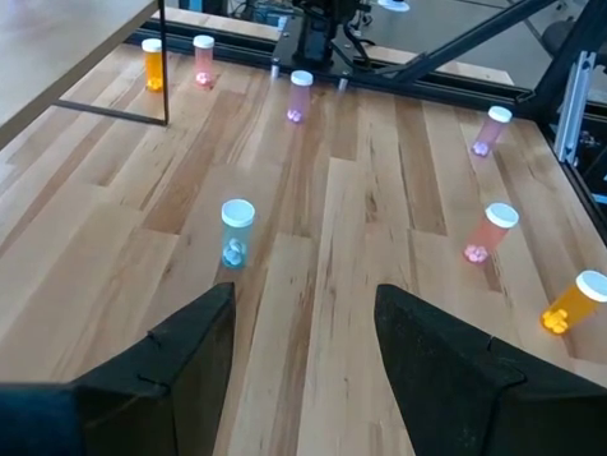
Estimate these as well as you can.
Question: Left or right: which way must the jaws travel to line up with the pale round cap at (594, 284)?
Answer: I'd say right.

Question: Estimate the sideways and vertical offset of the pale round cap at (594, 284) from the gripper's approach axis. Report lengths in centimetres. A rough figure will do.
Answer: Shift 24 centimetres to the right and 9 centimetres down.

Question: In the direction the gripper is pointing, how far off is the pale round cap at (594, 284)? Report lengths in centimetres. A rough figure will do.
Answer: 20 centimetres more.

